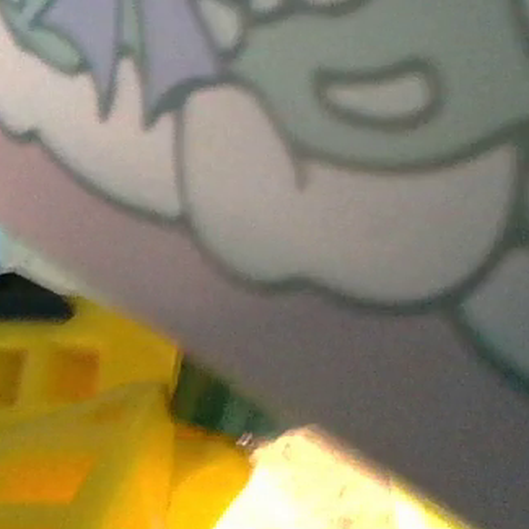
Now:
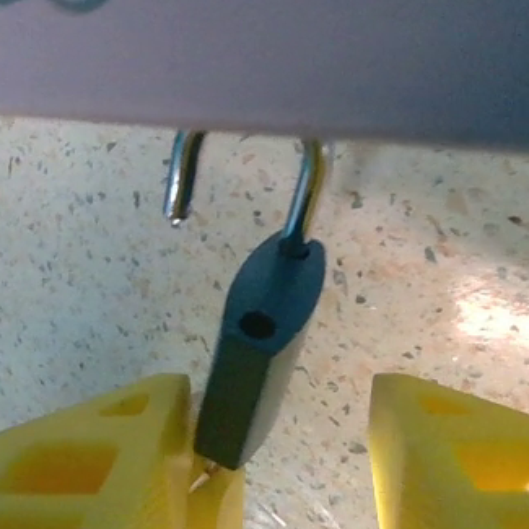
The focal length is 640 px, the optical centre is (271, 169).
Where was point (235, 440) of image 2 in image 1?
moved
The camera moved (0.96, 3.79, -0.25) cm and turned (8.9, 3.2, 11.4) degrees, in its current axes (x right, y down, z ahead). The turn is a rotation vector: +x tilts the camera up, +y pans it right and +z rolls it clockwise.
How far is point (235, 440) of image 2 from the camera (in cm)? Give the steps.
In image 1: it moved, so can't triangulate
Depth ≈ 9.1 cm
